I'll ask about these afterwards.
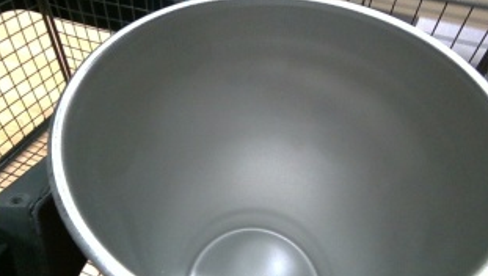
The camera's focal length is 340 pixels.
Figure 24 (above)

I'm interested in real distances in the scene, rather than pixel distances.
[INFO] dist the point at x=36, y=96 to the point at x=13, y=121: 4.1cm
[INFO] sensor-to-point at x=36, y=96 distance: 35.6cm
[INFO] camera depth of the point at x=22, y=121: 32.9cm
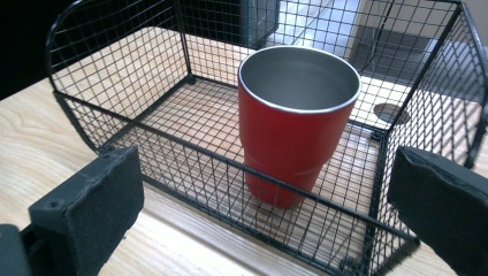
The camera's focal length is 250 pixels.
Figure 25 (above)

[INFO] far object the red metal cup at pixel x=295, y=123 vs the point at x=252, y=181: The point at x=252, y=181
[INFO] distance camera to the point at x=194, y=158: 31.2cm
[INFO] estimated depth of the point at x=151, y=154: 31.4cm
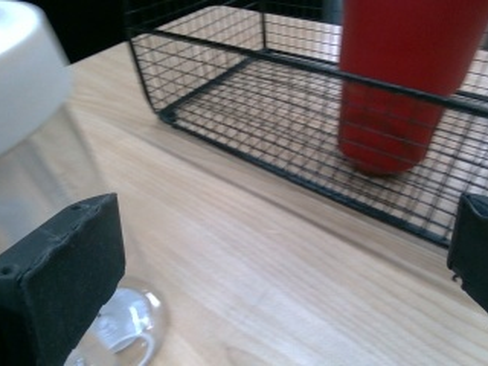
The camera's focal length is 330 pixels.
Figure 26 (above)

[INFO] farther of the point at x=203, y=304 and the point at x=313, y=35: The point at x=313, y=35
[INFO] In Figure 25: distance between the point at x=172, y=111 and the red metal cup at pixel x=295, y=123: 26.7cm
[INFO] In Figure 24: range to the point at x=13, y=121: 32.7cm
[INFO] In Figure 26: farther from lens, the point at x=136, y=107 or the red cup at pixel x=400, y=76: The point at x=136, y=107
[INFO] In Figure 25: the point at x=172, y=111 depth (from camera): 37.8cm
